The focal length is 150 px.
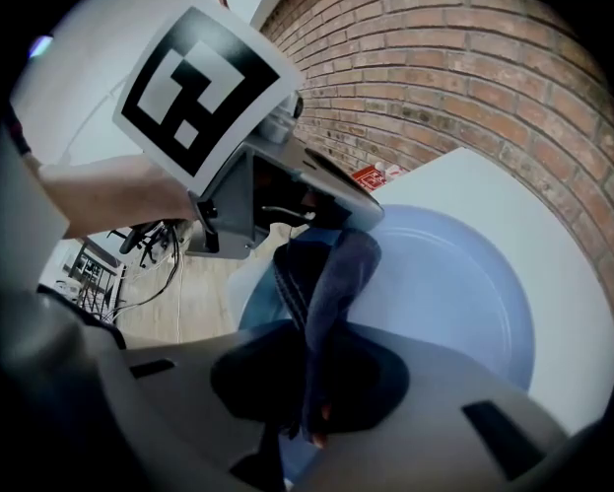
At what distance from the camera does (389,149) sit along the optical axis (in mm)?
475

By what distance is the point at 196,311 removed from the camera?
121.8cm

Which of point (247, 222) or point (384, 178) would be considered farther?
point (384, 178)

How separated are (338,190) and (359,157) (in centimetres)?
74.6

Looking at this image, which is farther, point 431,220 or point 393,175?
point 393,175

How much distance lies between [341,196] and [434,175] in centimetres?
24.5

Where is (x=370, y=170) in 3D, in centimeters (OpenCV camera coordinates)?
(26.9, -32.7, 57.0)

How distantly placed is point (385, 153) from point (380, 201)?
496 mm

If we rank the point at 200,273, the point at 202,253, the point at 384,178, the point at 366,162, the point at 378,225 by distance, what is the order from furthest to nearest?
the point at 200,273 > the point at 366,162 > the point at 384,178 > the point at 378,225 > the point at 202,253

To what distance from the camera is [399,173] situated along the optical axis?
0.439 meters

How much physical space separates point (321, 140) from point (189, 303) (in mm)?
1903

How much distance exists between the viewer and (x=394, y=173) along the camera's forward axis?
1.462ft

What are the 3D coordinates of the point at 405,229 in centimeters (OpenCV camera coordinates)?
(10.0, -1.7, 13.4)

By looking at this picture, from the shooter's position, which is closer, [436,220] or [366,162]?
[436,220]

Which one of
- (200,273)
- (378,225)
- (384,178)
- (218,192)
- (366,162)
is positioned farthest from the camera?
(200,273)

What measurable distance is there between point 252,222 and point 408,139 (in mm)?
593

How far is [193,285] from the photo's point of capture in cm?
138.5

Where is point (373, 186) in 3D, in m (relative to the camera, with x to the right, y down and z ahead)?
(0.251, -0.226, 0.517)

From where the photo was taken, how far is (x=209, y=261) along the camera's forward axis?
1.488 m

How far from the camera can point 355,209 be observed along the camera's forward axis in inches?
3.99

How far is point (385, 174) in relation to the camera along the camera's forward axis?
472 millimetres

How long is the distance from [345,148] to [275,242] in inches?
35.47

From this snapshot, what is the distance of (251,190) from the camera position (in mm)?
61
